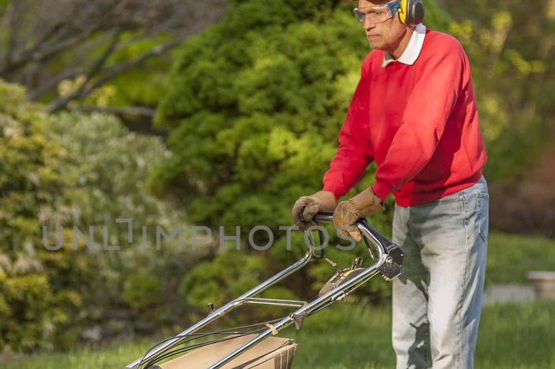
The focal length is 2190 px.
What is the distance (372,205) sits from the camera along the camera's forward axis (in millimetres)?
8128

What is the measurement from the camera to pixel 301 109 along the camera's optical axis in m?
16.8

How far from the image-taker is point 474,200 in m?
8.43

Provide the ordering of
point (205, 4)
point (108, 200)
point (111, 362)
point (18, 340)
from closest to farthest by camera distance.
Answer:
point (111, 362), point (18, 340), point (108, 200), point (205, 4)

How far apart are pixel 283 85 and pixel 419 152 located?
29.4 ft

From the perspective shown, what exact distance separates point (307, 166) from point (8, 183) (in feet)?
7.40

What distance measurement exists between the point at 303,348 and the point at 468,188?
673cm

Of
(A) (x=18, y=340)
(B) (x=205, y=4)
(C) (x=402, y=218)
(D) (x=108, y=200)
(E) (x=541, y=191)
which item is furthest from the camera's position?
(B) (x=205, y=4)

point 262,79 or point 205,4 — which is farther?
point 205,4

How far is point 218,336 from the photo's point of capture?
1556 cm

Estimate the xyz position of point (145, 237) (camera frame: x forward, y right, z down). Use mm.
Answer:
(20884, -1257, 506)

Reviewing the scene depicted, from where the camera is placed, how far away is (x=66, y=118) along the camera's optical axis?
2253 centimetres

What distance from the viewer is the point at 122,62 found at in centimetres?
2897

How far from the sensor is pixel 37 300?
16226 mm

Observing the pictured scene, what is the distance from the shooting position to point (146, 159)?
868 inches

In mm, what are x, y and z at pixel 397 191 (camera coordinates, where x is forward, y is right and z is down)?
(8580, 469, 27)

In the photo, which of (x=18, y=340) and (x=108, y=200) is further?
(x=108, y=200)

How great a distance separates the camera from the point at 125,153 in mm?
22112

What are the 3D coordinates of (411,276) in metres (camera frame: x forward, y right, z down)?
(8.89, 0.54, 0.38)

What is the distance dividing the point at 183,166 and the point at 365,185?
1413mm

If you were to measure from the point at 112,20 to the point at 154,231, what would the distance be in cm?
591

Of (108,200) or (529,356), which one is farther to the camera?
(108,200)

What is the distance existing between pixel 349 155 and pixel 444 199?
2.39ft
